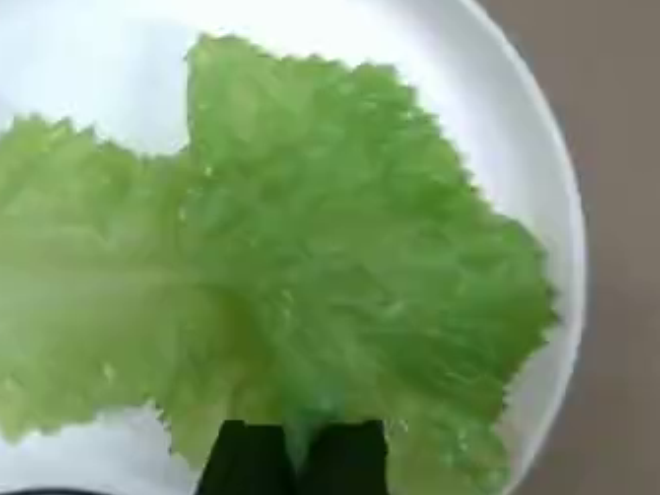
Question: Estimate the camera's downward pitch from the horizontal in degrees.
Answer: 78

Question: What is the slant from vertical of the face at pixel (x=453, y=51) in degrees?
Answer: 54

